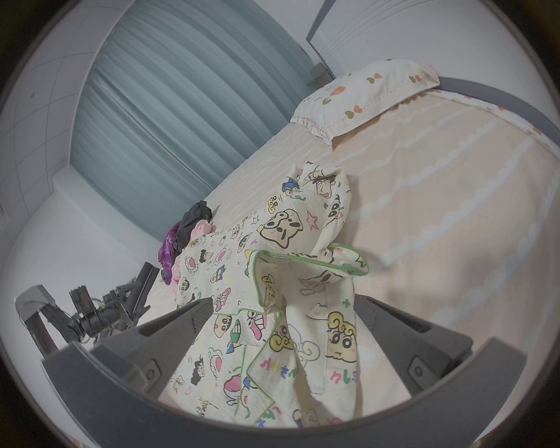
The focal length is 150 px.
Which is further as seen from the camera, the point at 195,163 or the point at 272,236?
the point at 195,163

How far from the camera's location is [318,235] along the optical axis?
169 mm

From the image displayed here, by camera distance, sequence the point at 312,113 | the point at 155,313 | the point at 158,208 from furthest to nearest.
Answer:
the point at 158,208 → the point at 155,313 → the point at 312,113

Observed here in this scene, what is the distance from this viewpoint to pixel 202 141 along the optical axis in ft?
4.339

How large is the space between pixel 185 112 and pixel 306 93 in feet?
3.868

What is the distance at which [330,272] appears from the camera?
12.2 cm

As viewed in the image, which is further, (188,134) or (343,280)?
(188,134)

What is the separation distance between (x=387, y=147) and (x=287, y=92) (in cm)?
139.4

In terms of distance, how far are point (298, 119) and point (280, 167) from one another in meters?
0.477

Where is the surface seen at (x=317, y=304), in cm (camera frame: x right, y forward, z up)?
(3.7, 13.3, -7.7)

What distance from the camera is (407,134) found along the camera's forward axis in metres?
0.198

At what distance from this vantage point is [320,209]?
0.627 feet

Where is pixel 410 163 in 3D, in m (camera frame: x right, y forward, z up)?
(0.193, 0.168, 0.089)

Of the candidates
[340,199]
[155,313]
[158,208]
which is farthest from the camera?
[158,208]

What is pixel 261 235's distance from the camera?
147 mm

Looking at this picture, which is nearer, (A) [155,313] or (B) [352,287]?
(B) [352,287]

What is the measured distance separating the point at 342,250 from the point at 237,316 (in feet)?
0.609

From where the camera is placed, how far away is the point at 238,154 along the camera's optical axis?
1451 mm

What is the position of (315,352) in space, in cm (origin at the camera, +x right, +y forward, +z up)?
(3.0, 10.0, -10.6)

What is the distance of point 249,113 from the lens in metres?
1.192

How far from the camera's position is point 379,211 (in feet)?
0.533

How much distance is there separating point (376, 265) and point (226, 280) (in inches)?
10.77

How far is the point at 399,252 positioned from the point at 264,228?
13.3cm
